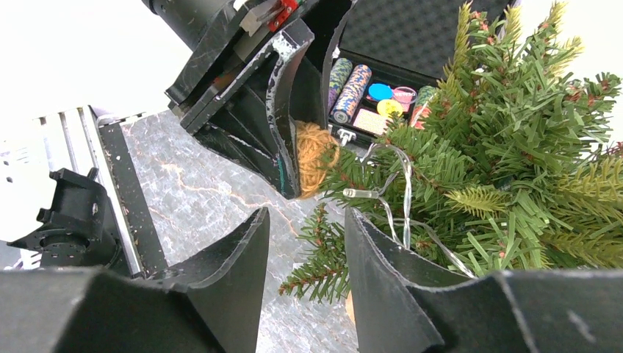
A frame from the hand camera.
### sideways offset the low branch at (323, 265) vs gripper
right: 0.4 in

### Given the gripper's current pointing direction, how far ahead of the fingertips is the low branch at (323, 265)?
0.3 in

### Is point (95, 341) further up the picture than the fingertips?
no

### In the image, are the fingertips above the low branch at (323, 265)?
yes

